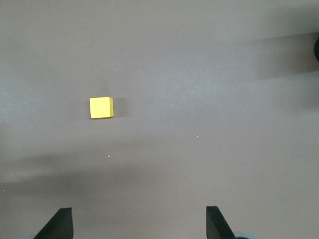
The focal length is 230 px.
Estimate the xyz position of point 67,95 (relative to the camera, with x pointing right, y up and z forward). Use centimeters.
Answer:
(-24.6, 6.3, 60.5)

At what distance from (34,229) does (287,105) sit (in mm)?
778

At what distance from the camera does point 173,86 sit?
1.983 ft

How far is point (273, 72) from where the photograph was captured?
60.3 centimetres

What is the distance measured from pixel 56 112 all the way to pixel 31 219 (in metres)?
0.315

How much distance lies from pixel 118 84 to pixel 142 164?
0.224 metres

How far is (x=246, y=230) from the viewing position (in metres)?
0.622

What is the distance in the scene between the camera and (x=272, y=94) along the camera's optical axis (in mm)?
606

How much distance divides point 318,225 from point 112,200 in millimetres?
577

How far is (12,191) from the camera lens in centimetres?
61.6

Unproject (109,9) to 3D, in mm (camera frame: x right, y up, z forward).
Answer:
(-129, 287, 595)

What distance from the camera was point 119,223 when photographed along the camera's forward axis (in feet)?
2.036

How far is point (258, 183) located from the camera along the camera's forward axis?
0.616 meters

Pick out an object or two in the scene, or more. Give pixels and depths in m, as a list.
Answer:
- yellow block (101, 108): 0.556 m

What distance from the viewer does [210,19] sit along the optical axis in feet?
1.957
